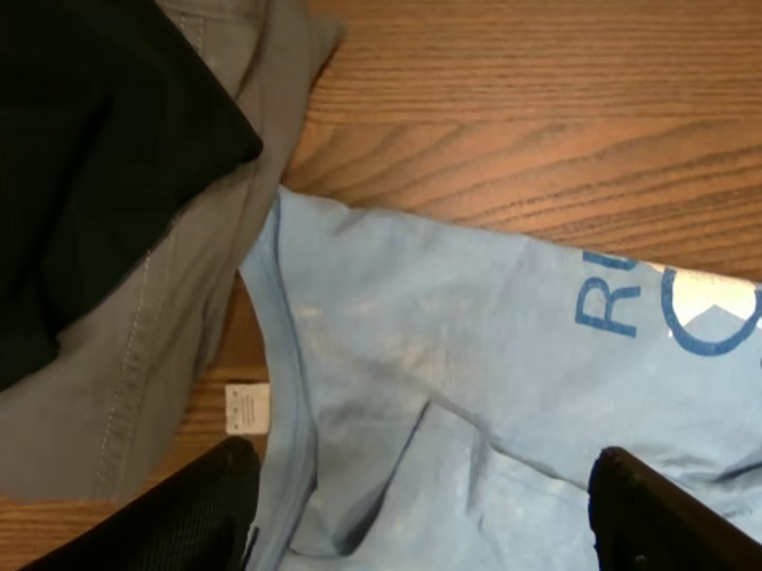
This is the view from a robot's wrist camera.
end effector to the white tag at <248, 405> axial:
148 mm
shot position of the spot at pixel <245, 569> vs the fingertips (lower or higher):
lower
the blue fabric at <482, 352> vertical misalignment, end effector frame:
86 mm down
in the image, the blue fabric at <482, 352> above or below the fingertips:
above
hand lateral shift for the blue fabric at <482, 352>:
29 mm to the right
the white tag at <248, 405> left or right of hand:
left
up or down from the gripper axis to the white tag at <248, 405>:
down
